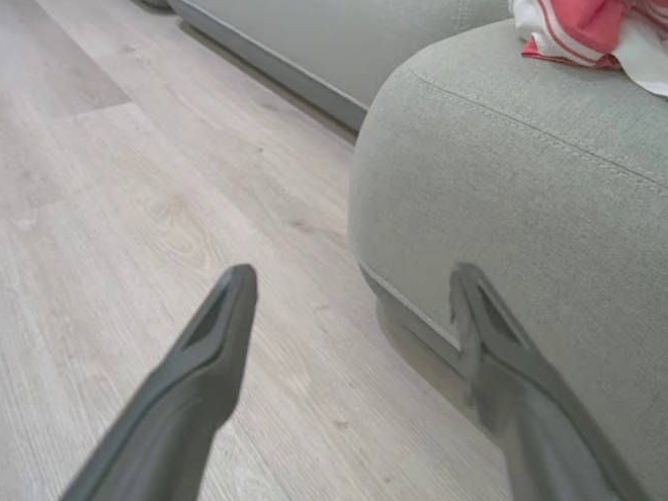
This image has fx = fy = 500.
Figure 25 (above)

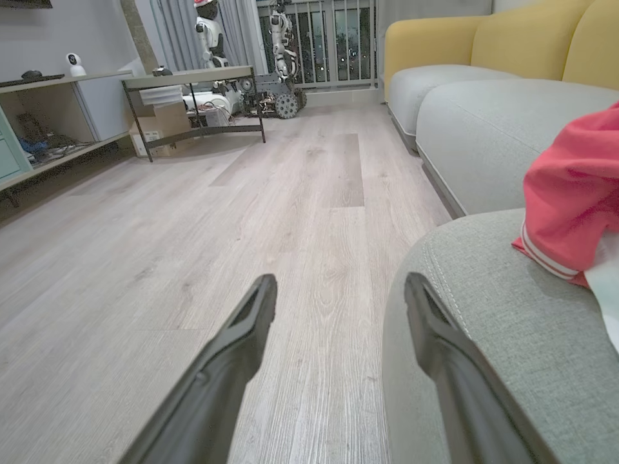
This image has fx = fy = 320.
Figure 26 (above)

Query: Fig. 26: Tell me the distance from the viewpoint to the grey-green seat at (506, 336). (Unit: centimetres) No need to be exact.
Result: 21cm or so.
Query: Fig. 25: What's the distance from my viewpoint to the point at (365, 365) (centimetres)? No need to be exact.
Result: Roughly 60cm from the viewpoint.
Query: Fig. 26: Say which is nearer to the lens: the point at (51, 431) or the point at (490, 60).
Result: Going with the point at (51, 431).
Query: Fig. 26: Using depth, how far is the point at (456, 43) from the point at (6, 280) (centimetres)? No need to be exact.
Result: roughly 285cm
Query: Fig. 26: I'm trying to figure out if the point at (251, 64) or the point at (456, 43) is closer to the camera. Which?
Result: The point at (456, 43), I think.
